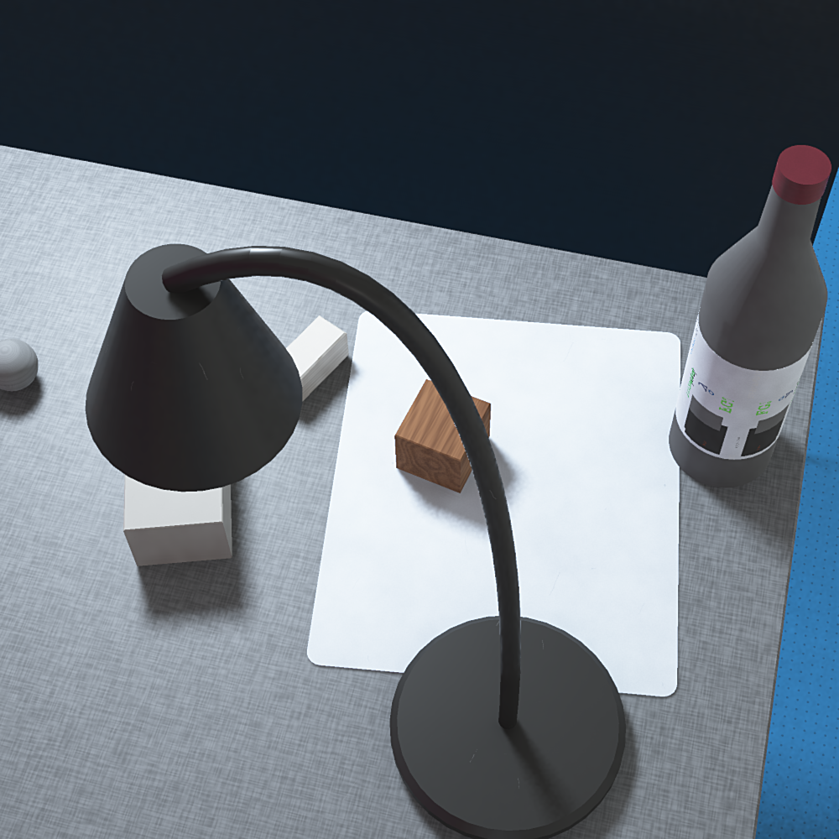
What distance separates the block at column 318, row 352 from the camera?
a. 4425 mm
b. 2204 mm
c. 1098 mm
Answer:
c
What's the range from the camera to the ball at column 17, row 364?
a. 519 mm
b. 117 mm
c. 1091 mm
d. 247 mm
Answer:
c
Which is the more distant of the surface at column 104, row 692 and the surface at column 455, row 202?
a. the surface at column 455, row 202
b. the surface at column 104, row 692
Answer:
a
Measure how far the block at column 318, row 352 and the bottle at column 753, row 333 are from each other.
a. 732 mm
b. 341 mm
c. 3377 mm
d. 1572 mm
Answer:
b
How far is the surface at column 486, row 403 away from the ball at column 17, row 364?
a. 190 mm
b. 351 mm
Answer:
b
From the camera's viewpoint, is the surface at column 62, row 29 closer in than the bottle at column 753, row 333?
a. Yes
b. No
Answer:
b
